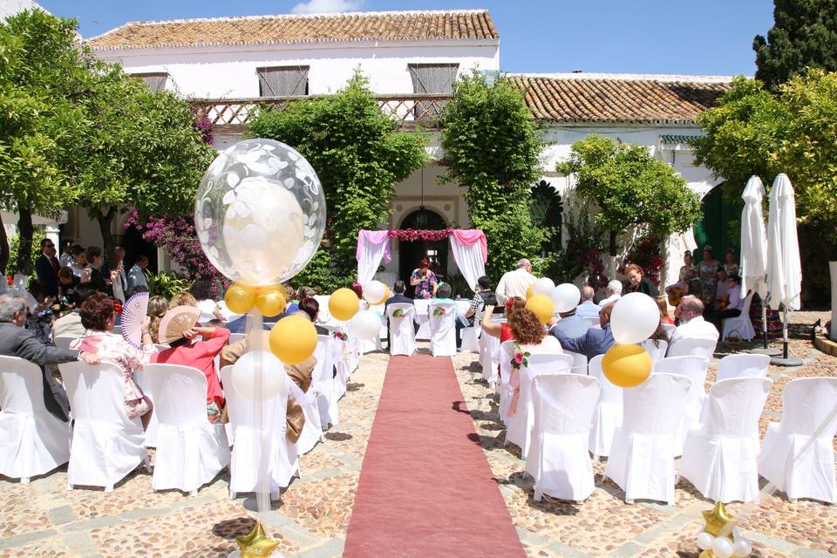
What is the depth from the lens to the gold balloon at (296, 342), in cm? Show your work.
Edges: (294, 314), (294, 364)
True span parallel to the image plane: about 28.3 cm
Apparent span = 364 - 314 = 50 px
Focal length: about 600 px
Distance = focal length * true span / apparent span = 600 * 28.3 / 50 = 339.6 cm
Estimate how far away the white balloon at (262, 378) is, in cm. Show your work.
Edges: (231, 376), (287, 376)
True span parallel to the image plane: about 31.8 cm
Apparent span = 287 - 231 = 56 px
Distance = focal length * true span / apparent span = 600 * 31.8 / 56 = 340.7 cm
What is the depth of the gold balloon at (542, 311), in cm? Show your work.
Edges: (527, 298), (550, 321)
True span parallel to the image plane: about 29.2 cm
Apparent span = sqrt((550 - 527)^2 + (321 - 298)^2) = 33 px
Distance = focal length * true span / apparent span = 600 * 29.2 / 33 = 530.9 cm
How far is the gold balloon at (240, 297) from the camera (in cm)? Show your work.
Edges: (224, 299), (255, 299)
True span parallel to the image plane: about 18.0 cm
Apparent span = 255 - 224 = 31 px
Distance = focal length * true span / apparent span = 600 * 18.0 / 31 = 348.4 cm
